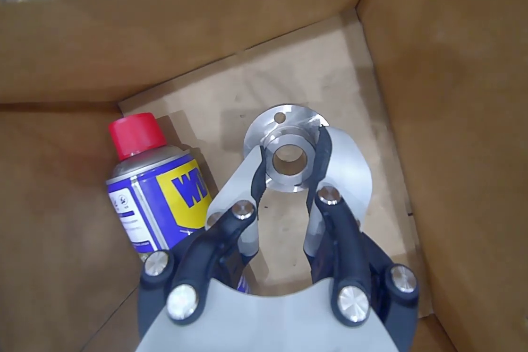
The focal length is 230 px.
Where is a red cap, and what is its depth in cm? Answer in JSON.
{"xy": [135, 134], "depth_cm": 15.5}
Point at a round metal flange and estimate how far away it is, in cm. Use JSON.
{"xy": [282, 125], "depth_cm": 13.1}
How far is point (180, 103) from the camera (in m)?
0.192
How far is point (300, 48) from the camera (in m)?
0.173
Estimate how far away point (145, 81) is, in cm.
16.8
